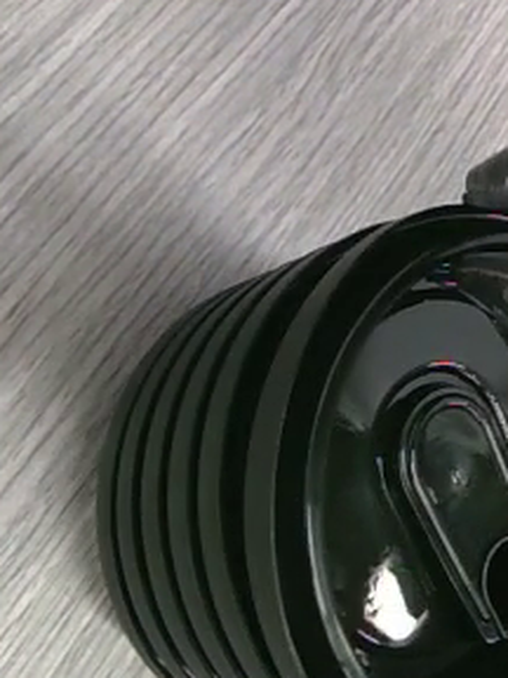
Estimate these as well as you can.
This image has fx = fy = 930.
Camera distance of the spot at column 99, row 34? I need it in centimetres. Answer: ~19.4 centimeters
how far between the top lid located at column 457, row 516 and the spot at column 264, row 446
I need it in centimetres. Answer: ~4.2 centimeters
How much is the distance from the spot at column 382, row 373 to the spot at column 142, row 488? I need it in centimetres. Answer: ~4.8 centimeters
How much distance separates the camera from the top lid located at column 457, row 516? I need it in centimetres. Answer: ~15.6 centimeters
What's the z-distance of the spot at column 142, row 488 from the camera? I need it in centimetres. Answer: ~16.8 centimeters
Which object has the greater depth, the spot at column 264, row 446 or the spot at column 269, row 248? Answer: the spot at column 269, row 248
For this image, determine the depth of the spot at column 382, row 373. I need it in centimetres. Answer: ~14.9 centimeters
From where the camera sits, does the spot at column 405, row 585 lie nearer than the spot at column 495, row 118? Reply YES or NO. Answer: YES
